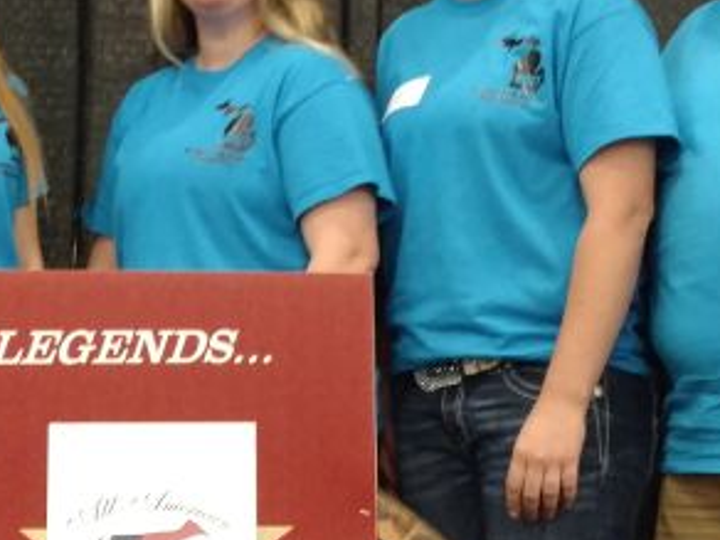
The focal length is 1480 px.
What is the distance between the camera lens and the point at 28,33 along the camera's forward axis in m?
2.14

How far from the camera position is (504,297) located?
1696 millimetres

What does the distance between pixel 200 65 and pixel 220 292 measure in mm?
827

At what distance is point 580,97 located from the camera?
5.63ft

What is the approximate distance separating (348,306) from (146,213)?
0.69 m

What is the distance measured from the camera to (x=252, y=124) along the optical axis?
176 cm

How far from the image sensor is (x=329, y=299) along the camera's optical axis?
1129 mm

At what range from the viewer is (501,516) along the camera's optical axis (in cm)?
166

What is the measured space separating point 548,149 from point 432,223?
155 millimetres

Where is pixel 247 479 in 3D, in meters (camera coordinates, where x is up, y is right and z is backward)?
(-0.15, -0.08, -1.10)

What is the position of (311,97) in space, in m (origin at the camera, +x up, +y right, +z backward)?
(0.20, -0.06, -1.74)

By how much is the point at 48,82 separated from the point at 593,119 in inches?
33.5

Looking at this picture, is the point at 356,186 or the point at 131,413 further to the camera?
the point at 356,186

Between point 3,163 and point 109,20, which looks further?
point 109,20

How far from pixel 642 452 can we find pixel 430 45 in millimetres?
541

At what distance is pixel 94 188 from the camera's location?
7.05 ft

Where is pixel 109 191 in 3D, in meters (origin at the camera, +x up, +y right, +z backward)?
(0.10, -0.32, -1.90)

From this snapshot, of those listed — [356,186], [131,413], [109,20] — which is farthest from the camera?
[109,20]

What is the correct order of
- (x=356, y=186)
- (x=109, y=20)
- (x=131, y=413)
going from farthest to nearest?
(x=109, y=20) > (x=356, y=186) > (x=131, y=413)

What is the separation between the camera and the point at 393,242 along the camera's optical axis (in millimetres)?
1817

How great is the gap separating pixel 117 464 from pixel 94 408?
0.04 m

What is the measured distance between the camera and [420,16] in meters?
1.90
